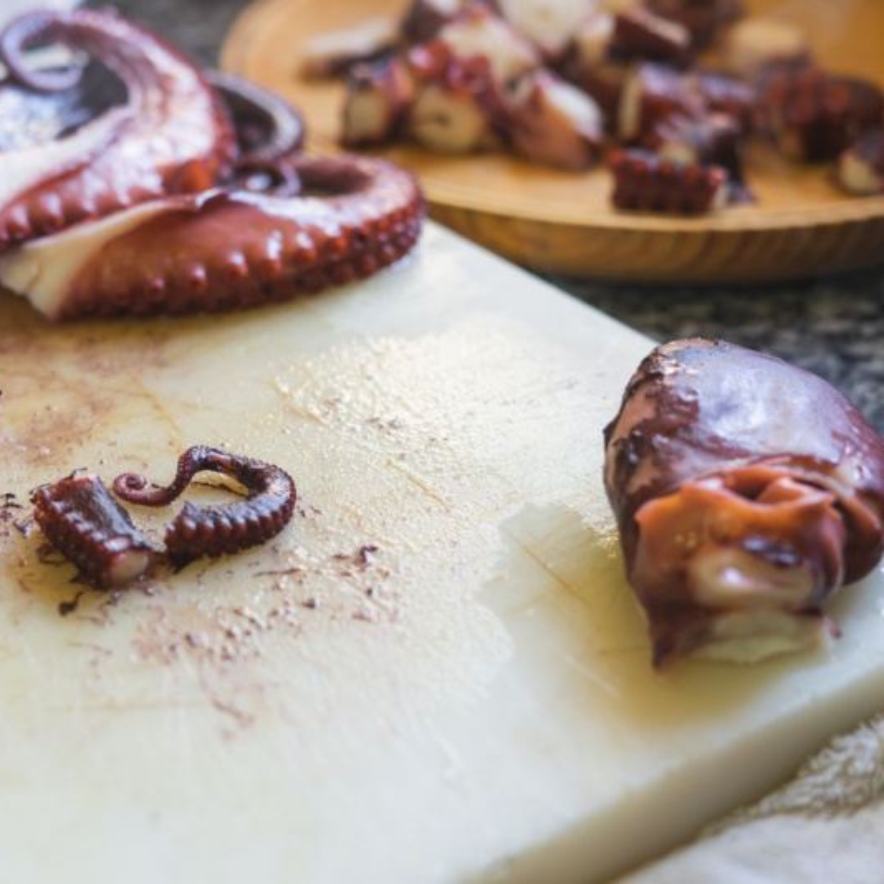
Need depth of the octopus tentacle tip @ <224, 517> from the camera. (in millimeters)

468 millimeters, roughly.

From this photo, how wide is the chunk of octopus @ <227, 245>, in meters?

Around 0.039 meters, I'd say.

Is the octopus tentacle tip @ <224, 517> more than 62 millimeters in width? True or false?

false

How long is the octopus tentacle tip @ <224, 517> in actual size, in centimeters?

It measures roughly 4.7 centimeters.

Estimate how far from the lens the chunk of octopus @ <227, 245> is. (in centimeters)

Depth: 57.5 centimeters.

